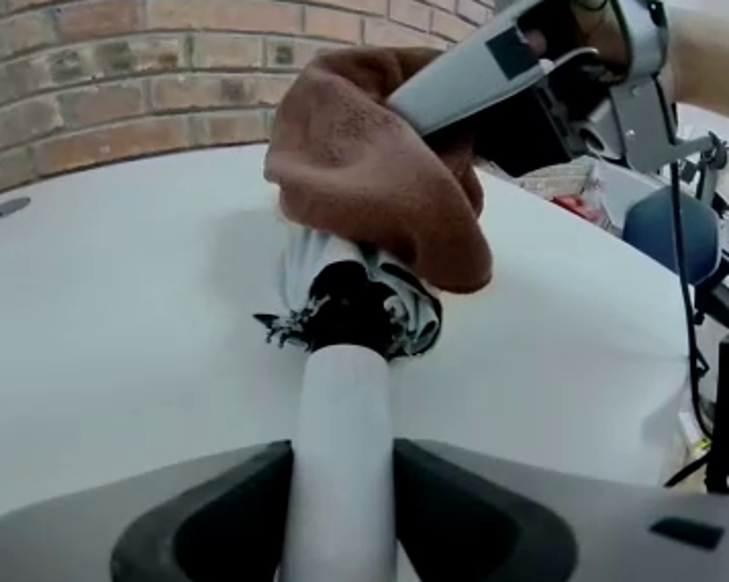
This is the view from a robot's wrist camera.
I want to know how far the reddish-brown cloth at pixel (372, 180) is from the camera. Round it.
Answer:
About 12 cm from the camera.
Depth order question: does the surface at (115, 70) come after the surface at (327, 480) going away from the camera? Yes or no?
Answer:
Yes
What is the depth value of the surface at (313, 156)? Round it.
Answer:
The surface at (313, 156) sits about 14 cm away.
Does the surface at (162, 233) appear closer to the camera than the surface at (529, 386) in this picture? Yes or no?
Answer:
No
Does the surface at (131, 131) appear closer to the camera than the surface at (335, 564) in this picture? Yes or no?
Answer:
No
